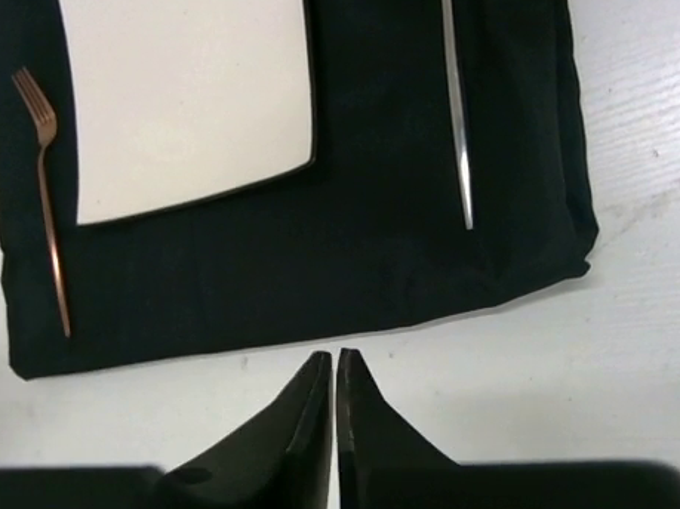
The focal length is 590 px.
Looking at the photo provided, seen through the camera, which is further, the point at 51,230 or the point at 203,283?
the point at 51,230

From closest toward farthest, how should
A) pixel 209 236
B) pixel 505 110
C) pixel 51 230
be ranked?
pixel 505 110
pixel 209 236
pixel 51 230

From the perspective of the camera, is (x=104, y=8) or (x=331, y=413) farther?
(x=104, y=8)

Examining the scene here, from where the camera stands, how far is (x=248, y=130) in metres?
0.357

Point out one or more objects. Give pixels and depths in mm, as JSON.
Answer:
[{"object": "placemat", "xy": [325, 252], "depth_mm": 336}, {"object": "plate", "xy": [184, 70], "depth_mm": 386}]

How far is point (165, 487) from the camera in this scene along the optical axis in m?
0.034

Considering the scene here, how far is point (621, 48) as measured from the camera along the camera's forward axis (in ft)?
0.882

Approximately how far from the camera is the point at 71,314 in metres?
0.454

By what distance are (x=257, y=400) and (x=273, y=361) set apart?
3.1cm

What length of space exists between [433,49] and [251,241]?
0.153m

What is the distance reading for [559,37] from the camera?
27.2 centimetres

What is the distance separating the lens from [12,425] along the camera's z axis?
0.536 m

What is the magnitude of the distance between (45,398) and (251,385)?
0.771 ft

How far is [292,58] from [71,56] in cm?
20.6

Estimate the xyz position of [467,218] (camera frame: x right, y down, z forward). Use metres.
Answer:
(0.063, -0.018, 0.288)

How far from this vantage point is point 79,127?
44.0cm

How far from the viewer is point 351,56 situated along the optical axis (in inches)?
12.77

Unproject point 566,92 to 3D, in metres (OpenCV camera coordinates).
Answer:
(0.105, -0.075, 0.270)
